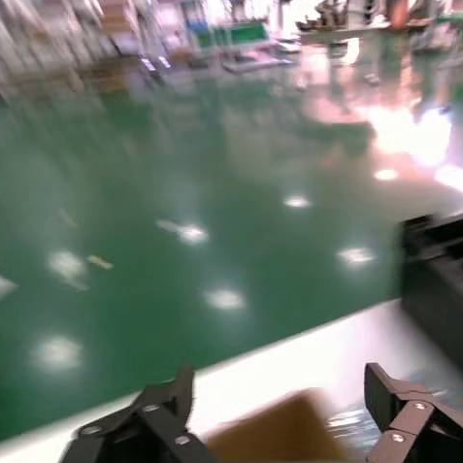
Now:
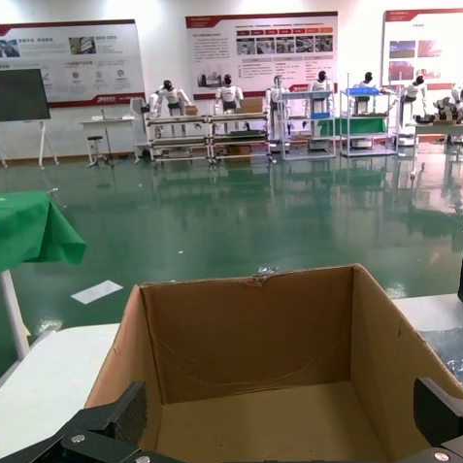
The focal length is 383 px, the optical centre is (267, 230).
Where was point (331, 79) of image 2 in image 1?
out of view
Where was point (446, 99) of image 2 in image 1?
[326, 1]
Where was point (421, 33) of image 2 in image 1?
out of view
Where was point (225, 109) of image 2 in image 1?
[81, 22]
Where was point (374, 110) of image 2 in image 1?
[252, 14]
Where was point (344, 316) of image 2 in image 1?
[296, 430]
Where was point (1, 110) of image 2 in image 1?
out of view
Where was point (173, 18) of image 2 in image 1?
out of view
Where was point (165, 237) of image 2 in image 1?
[43, 198]
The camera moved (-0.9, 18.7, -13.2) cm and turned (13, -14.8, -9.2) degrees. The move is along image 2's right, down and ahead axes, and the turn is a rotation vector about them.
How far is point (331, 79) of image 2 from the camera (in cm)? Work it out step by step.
In image 1: out of view, so can't triangulate
Depth ≈ 677.2 cm
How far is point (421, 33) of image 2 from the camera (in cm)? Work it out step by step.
In image 1: out of view, so can't triangulate
Depth ≈ 648.9 cm
